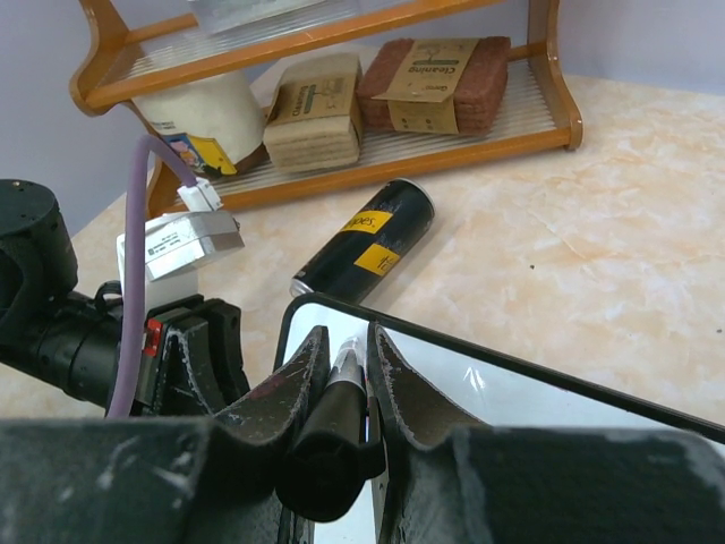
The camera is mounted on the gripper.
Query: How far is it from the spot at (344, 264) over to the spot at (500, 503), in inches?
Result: approx. 13.7 inches
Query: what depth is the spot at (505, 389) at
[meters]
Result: approx. 0.189 meters
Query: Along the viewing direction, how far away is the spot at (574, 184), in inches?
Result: approx. 16.9 inches
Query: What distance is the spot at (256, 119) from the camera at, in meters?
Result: approx. 0.518 meters
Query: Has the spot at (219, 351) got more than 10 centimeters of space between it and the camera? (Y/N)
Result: Y
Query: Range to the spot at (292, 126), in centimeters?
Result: approx. 48.3 centimeters
